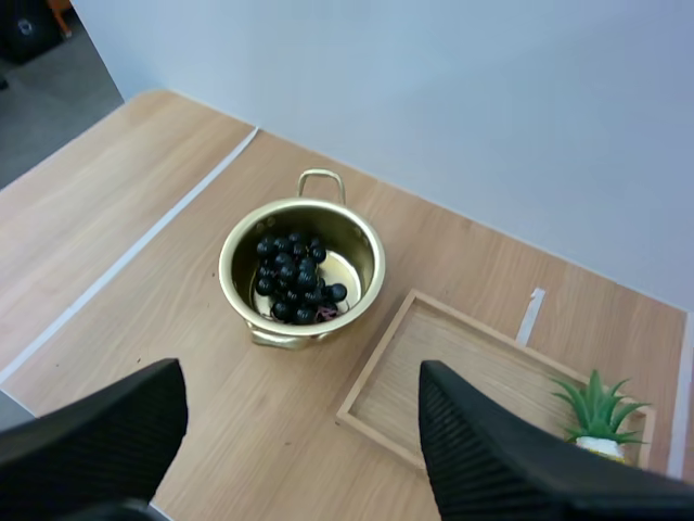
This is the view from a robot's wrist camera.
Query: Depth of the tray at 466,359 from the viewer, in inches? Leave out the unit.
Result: 16.4
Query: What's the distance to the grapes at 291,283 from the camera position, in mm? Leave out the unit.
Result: 400
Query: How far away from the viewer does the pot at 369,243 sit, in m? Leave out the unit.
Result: 0.406
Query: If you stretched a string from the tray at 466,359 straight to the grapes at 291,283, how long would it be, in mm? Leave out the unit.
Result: 188
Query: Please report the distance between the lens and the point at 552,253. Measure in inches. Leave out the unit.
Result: 19.3
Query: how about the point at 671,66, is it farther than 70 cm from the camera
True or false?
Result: false
